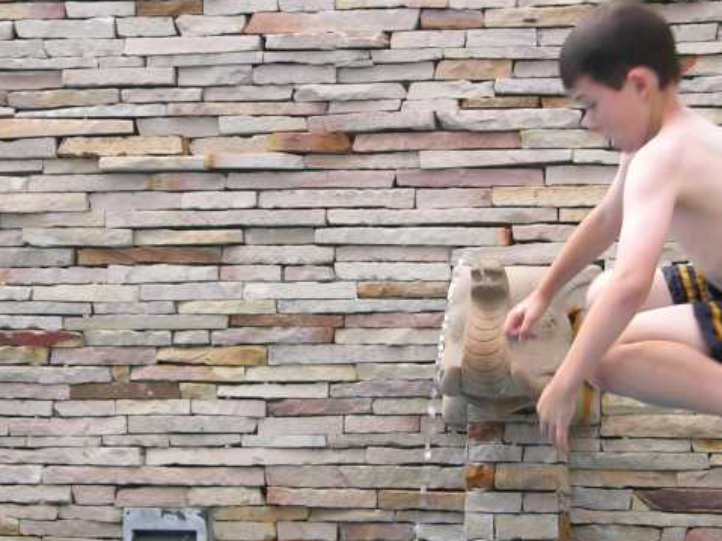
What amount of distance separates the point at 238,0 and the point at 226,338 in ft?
5.44

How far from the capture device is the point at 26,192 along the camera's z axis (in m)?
9.01

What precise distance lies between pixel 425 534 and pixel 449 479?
29 centimetres

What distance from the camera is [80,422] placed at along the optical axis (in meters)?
8.96

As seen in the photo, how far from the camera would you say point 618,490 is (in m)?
8.57

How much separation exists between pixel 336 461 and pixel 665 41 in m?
5.35

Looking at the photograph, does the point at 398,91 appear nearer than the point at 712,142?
No

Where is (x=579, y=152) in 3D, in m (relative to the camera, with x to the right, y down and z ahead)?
(1.04, -0.56, 8.57)

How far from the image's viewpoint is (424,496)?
340 inches

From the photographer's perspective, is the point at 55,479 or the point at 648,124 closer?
the point at 648,124

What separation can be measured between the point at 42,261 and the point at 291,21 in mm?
1726

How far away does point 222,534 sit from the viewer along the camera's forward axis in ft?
29.1

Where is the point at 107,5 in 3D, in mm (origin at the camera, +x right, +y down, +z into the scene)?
(-1258, -1315, 8965)

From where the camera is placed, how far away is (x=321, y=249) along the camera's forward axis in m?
8.77

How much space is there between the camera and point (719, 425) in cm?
844

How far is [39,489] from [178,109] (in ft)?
6.68

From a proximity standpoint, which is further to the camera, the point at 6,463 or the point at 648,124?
the point at 6,463

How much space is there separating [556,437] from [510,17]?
5376mm

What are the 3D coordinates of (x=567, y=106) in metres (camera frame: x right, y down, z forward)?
(0.98, -0.78, 8.63)

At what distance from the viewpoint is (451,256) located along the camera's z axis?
867 centimetres

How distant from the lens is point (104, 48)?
29.4 ft
